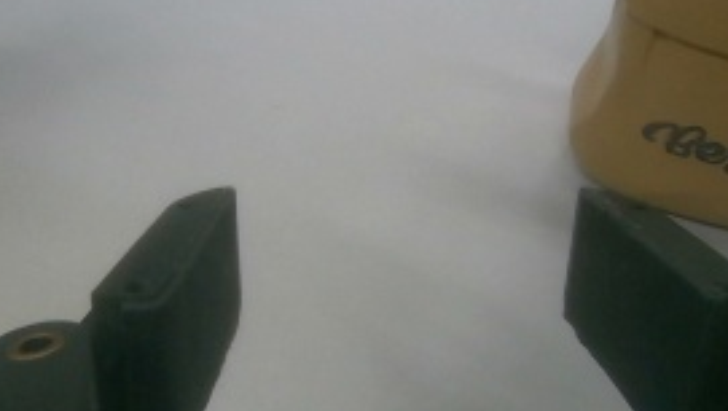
the point at <342, 114> camera distance: 23.1 centimetres
the point at <366, 170> distance from the point at <423, 363>: 7.6 centimetres
the point at <366, 170> distance to camera: 20.8 centimetres
lens-to-point at <339, 372> distance: 15.9 centimetres
the point at <710, 264> depth from viewpoint: 7.5 centimetres
the point at <560, 186> distance from lens: 19.2 centimetres
the point at <538, 347> ↔ the point at <560, 186> distance: 5.9 centimetres
